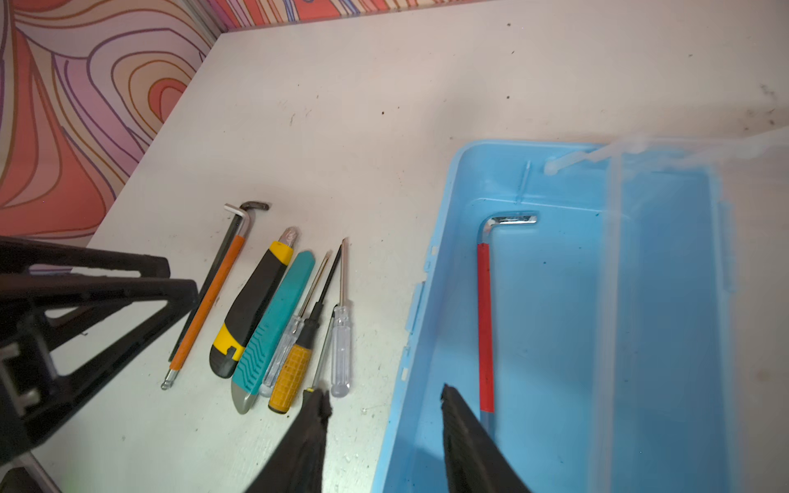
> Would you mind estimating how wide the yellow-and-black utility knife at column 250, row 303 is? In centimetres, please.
3.6 centimetres
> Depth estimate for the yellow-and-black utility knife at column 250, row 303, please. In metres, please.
0.300 metres from the camera.
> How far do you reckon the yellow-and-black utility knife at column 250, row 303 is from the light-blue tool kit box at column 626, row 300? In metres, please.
Around 0.341 metres.
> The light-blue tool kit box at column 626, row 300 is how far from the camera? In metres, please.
Its depth is about 0.211 metres.
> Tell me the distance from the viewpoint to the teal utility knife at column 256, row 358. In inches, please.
Roughly 10.8 inches from the viewpoint.
